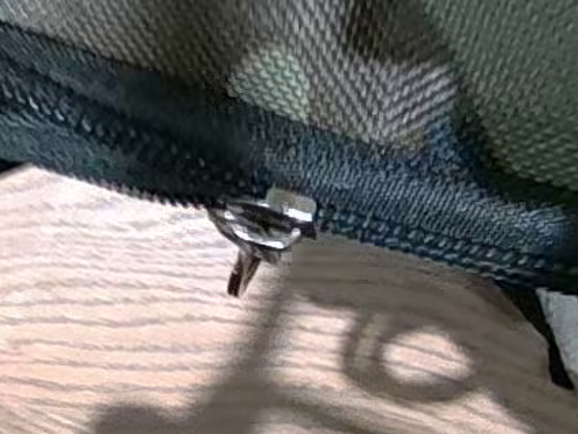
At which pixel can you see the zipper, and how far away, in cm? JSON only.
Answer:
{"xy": [117, 135], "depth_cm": 10.3}

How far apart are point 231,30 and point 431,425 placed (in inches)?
8.71

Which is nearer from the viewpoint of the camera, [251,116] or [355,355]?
[251,116]

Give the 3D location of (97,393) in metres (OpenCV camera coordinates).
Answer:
(-0.071, 0.066, 0.319)

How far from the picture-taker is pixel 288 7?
9.6 cm

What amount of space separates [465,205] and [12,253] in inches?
9.38

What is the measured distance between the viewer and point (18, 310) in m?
0.316

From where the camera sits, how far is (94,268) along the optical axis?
11.96 inches

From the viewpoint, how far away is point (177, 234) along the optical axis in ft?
0.961

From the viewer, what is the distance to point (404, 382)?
0.957 ft

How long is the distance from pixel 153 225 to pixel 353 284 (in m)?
0.069

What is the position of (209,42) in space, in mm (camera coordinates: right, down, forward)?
(-9, -19, 99)

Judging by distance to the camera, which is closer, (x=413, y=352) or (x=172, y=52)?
(x=172, y=52)

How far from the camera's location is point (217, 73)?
3.93 inches

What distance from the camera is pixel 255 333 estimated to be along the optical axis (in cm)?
29.8

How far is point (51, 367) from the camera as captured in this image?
0.319 metres

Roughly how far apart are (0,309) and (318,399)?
0.122m
